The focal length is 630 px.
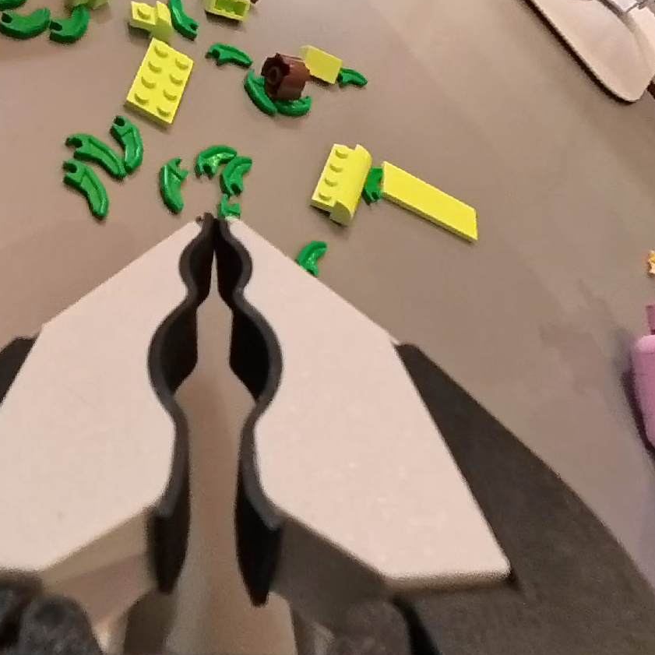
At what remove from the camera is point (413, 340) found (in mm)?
228

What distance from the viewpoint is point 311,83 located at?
0.25 meters

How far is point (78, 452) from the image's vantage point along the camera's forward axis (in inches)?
2.89

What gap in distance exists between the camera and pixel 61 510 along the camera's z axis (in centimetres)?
6.7

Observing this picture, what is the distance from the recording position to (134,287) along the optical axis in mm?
102
